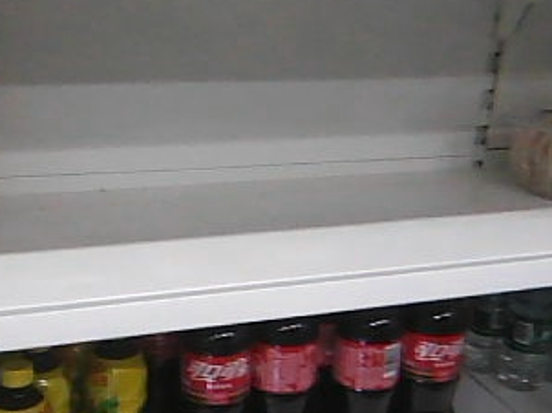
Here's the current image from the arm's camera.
[request] Tell me the distance between the camera and the point at (207, 64).
[reply] 42.0 inches
[request] Is the distance from the camera to the point at (441, 110) greater than the distance to the point at (187, 8)? (yes/no)
[reply] Yes
[request] What's the camera's distance to the point at (516, 132)?
[reply] 45.1 inches
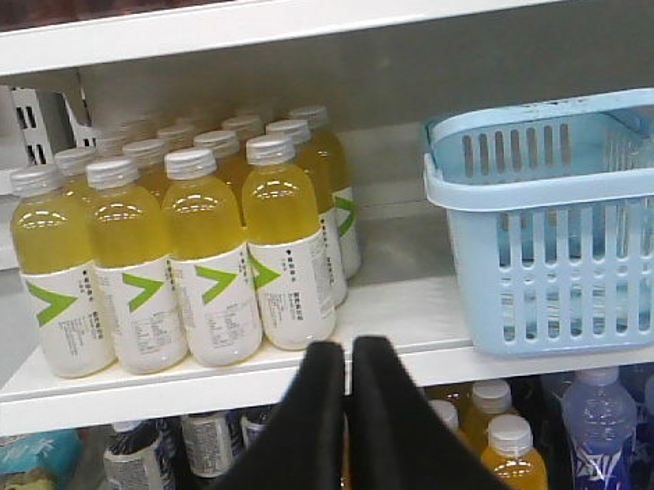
[request] Tell me the distance between the camera and the point at (132, 267).
[reply] 22.3 inches
[request] Is the distance from the camera to the point at (541, 400) greater than the distance to the point at (166, 315)? (yes/no)
[reply] Yes
[request] What's the camera's distance to the point at (34, 398)?
[reply] 23.9 inches
